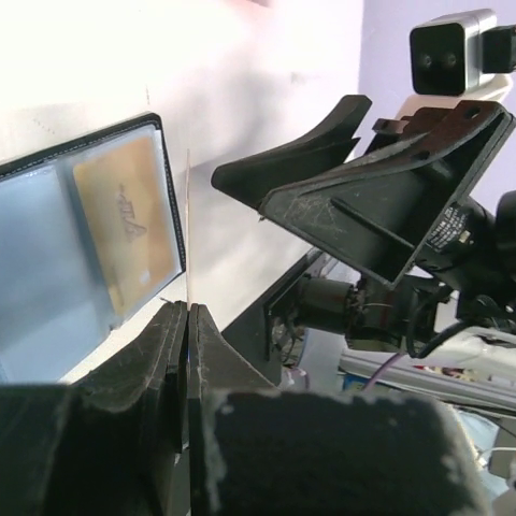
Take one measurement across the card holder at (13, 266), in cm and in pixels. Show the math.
True span ≈ 10.0 cm
Edge pixels: (6, 165), (76, 362)
Span in pixels = √((76 − 6)² + (362 − 165)²) = 209 px
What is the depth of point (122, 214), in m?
0.22
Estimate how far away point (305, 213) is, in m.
0.20
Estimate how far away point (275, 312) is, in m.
0.45
